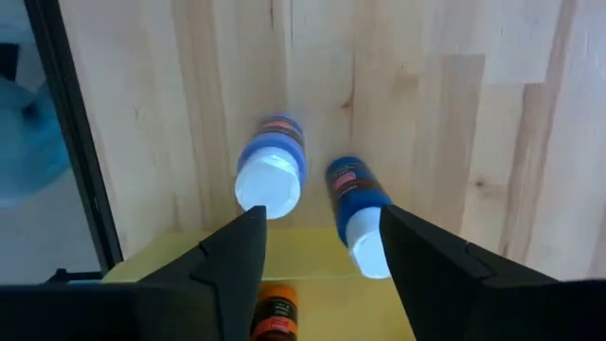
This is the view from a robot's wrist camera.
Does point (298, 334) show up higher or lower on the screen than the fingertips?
Lower.
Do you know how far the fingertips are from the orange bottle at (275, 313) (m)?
0.161
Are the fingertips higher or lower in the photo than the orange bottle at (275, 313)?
Higher.
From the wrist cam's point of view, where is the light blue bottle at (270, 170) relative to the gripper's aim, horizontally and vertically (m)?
left 0.023; up 0.010
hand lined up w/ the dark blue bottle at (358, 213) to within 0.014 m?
No.
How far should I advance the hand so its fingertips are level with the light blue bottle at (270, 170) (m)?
0.021
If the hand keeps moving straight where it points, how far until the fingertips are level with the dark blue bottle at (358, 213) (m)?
0.036
